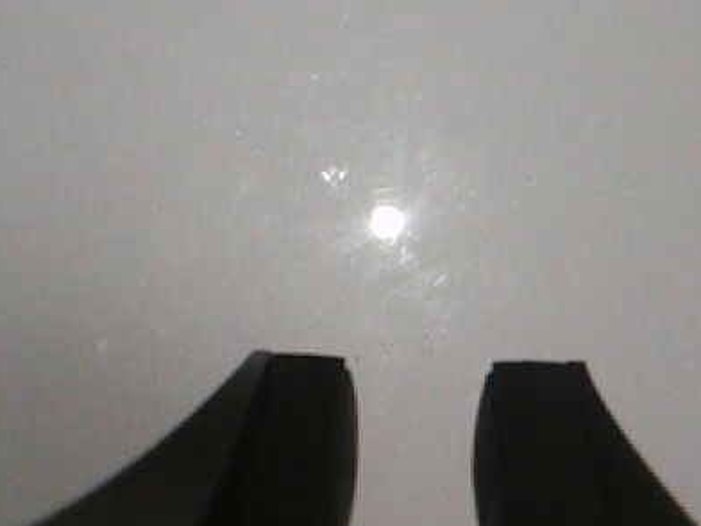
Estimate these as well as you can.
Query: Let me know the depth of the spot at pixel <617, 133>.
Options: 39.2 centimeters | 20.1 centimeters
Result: 39.2 centimeters
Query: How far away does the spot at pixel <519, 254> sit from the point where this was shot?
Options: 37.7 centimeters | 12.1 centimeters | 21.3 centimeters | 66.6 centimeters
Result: 37.7 centimeters
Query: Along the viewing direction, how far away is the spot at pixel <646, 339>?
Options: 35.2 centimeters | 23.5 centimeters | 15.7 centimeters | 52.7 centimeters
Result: 35.2 centimeters
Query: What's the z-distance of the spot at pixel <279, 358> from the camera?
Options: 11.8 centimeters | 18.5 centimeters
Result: 11.8 centimeters
